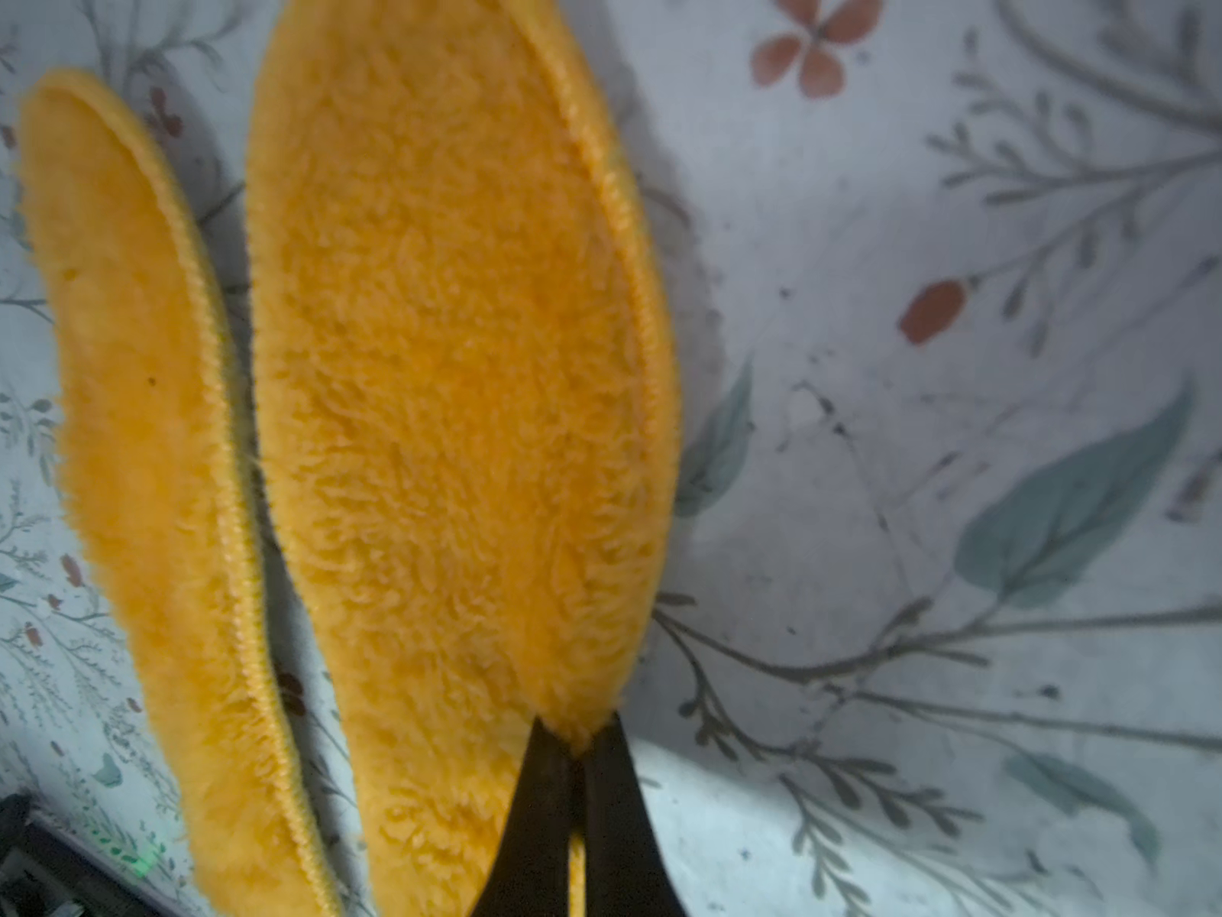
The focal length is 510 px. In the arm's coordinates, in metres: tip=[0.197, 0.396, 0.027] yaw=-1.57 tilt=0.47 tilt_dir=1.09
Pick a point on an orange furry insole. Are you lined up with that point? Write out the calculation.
Orange furry insole: pixel (463, 361)
Spot straight below the gripper: (600, 706)
Gap right in the picture: about -0.022 m
Gap up in the picture: about 0.064 m
Picture right, in the arm's axes = (cos(yaw), sin(yaw)) = (cos(-1.57), sin(-1.57)) = (0.001, -1.000)
Picture up, in the arm's axes = (-sin(yaw), cos(yaw)) = (1.000, 0.001)
Move = gap right * picture right + gap up * picture up = -0.022 * (0.001, -1.000) + 0.064 * (1.000, 0.001) = (0.064, 0.022) m
New position = tip + move = (0.197, 0.396) + (0.064, 0.022) = (0.261, 0.418) m
Length of the move = sqrt(0.064^2 + 0.022^2) = 0.068 m
Lined up (within 0.02 m)? 0.068 >= 0.02, so no
